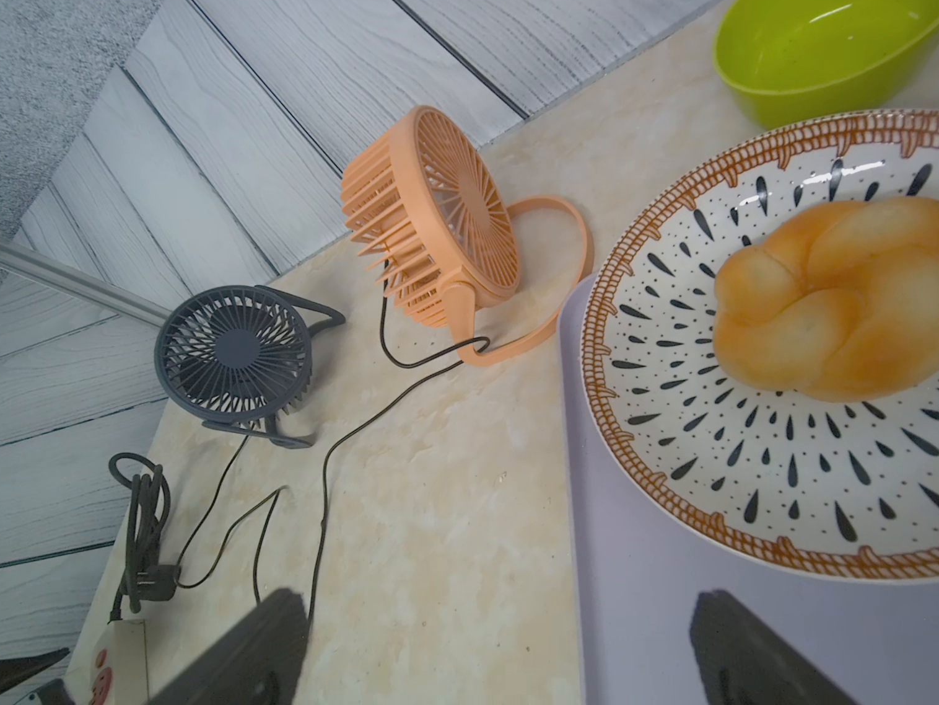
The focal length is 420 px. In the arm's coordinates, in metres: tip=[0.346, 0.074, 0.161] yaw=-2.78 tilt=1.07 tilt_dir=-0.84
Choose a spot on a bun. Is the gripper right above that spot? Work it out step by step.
Bun: pixel (845, 297)
Going straight down, the gripper lands at: (668, 600)
Error right in the image ≈ 0.099 m
Error up in the image ≈ 0.101 m
Image right, in the arm's axes = (cos(yaw), sin(yaw)) = (cos(-2.78), sin(-2.78)) = (-0.935, -0.354)
Image up, in the arm's axes = (-sin(yaw), cos(yaw)) = (0.354, -0.935)
Move = error right × image right + error up × image up = 0.099 × (-0.935, -0.354) + 0.101 × (0.354, -0.935) = (-0.057, -0.129) m
New position = tip + move = (0.346, 0.074) + (-0.057, -0.129) = (0.289, -0.055) m
Length of the move = √((-0.057)² + (-0.129)²) = 0.141 m
Lined up (within 0.02 m)? 0.141 ≥ 0.02, so no
